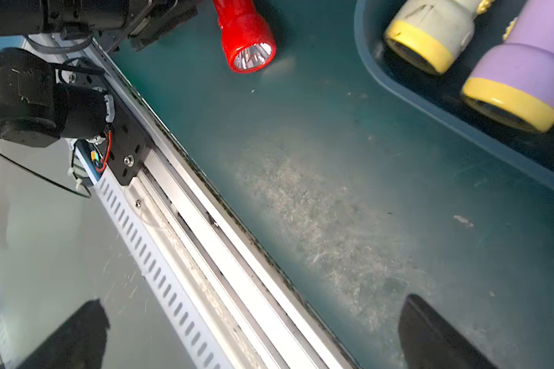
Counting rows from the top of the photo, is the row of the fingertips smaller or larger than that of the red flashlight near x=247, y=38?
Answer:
Larger.
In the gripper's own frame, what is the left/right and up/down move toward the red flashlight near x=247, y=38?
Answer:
Right: 0.1 in and up: 1.4 in.
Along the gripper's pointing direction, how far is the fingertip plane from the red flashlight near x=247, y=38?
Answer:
Approx. 8.7 in.
